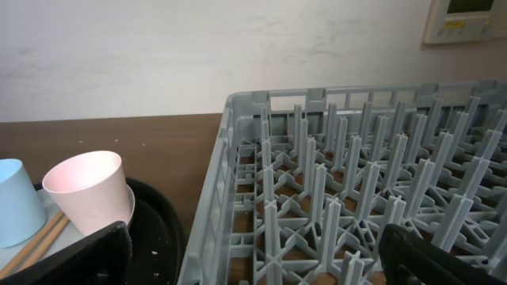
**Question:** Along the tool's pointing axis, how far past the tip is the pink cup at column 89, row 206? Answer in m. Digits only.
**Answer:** 0.141

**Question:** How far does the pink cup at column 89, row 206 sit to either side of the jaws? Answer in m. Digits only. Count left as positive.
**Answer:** 0.170

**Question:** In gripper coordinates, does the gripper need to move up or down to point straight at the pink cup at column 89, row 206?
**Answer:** down

